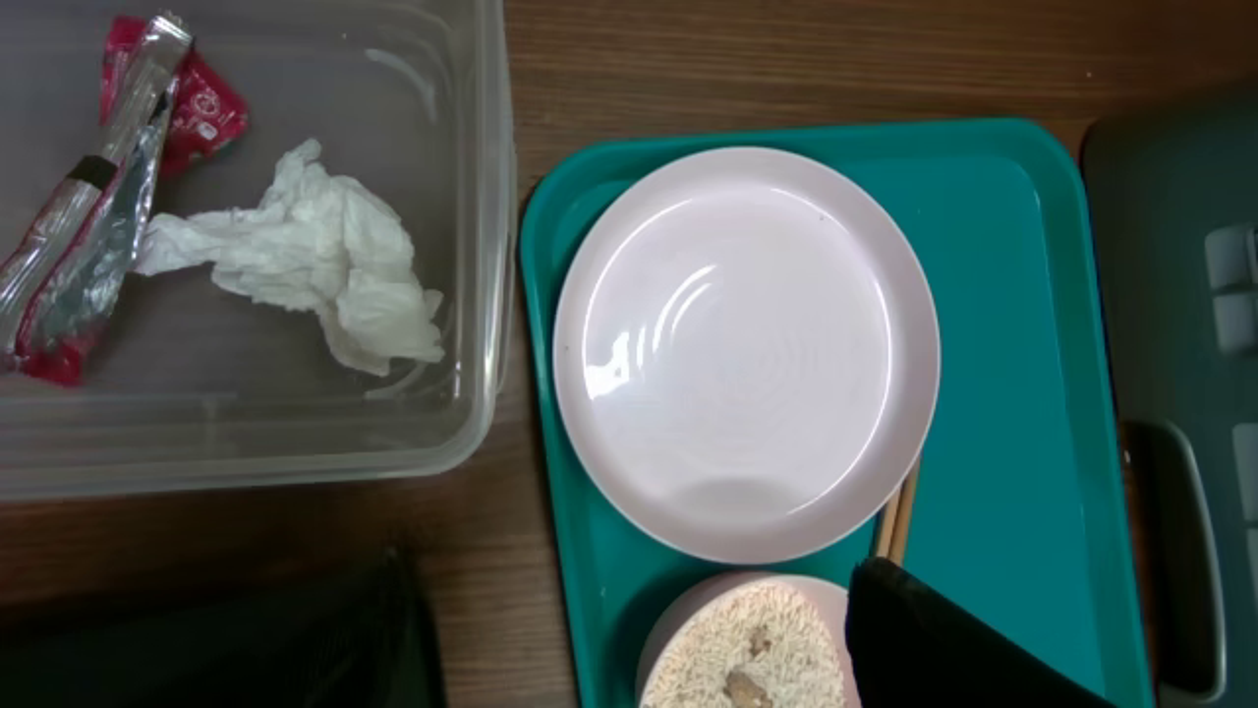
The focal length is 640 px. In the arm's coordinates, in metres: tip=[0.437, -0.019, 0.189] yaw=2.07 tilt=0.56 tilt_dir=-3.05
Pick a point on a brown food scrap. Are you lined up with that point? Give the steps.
Brown food scrap: pixel (736, 679)
Spot straight below the gripper: (524, 451)
Gap right in the picture ≈ 0.093 m
Gap up in the picture ≈ -0.102 m
Picture right, in the arm's axes = (cos(yaw), sin(yaw)) = (cos(2.07), sin(2.07)) = (-0.479, 0.878)
Picture up, in the arm's axes = (-sin(yaw), cos(yaw)) = (-0.878, -0.479)
Move = gap right × picture right + gap up × picture up = 0.093 × (-0.479, 0.878) + (-0.102) × (-0.878, -0.479) = (0.045, 0.131) m
Goal = tip + move = (0.437, -0.019) + (0.045, 0.131) = (0.482, 0.112) m
Distance to move = √(0.045² + 0.131²) = 0.139 m
Lined up (within 0.02 m)? 0.139 ≥ 0.02, so no
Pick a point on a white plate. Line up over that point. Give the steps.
White plate: pixel (749, 331)
Spot straight below the gripper: (524, 451)
Gap right in the picture ≈ 0.104 m
Gap up in the picture ≈ 0.055 m
Picture right, in the arm's axes = (cos(yaw), sin(yaw)) = (cos(2.07), sin(2.07)) = (-0.479, 0.878)
Picture up, in the arm's axes = (-sin(yaw), cos(yaw)) = (-0.878, -0.479)
Move = gap right × picture right + gap up × picture up = 0.104 × (-0.479, 0.878) + 0.055 × (-0.878, -0.479) = (-0.098, 0.065) m
Goal = tip + move = (0.437, -0.019) + (-0.098, 0.065) = (0.339, 0.046) m
Distance to move = √((-0.098)² + 0.065²) = 0.118 m
Lined up already (within 0.02 m)? 0.118 ≥ 0.02, so no
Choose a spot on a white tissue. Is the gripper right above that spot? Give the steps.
White tissue: pixel (311, 252)
Spot straight below the gripper: (524, 451)
Gap right in the picture ≈ -0.080 m
Gap up in the picture ≈ 0.075 m
Picture right, in the arm's axes = (cos(yaw), sin(yaw)) = (cos(2.07), sin(2.07)) = (-0.479, 0.878)
Picture up, in the arm's axes = (-sin(yaw), cos(yaw)) = (-0.878, -0.479)
Move = gap right × picture right + gap up × picture up = -0.080 × (-0.479, 0.878) + 0.075 × (-0.878, -0.479) = (-0.028, -0.106) m
Goal = tip + move = (0.437, -0.019) + (-0.028, -0.106) = (0.409, -0.125) m
Distance to move = √((-0.028)² + (-0.106)²) = 0.110 m
Lined up (within 0.02 m)? 0.110 ≥ 0.02, so no
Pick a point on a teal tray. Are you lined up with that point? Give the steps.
Teal tray: pixel (1019, 547)
Spot straight below the gripper: (524, 451)
Gap right in the picture ≈ 0.264 m
Gap up in the picture ≈ -0.057 m
Picture right, in the arm's axes = (cos(yaw), sin(yaw)) = (cos(2.07), sin(2.07)) = (-0.479, 0.878)
Picture up, in the arm's axes = (-sin(yaw), cos(yaw)) = (-0.878, -0.479)
Move = gap right × picture right + gap up × picture up = 0.264 × (-0.479, 0.878) + (-0.057) × (-0.878, -0.479) = (-0.076, 0.259) m
Goal = tip + move = (0.437, -0.019) + (-0.076, 0.259) = (0.361, 0.240) m
Distance to move = √((-0.076)² + 0.259²) = 0.270 m
Lined up (within 0.02 m)? 0.270 ≥ 0.02, so no
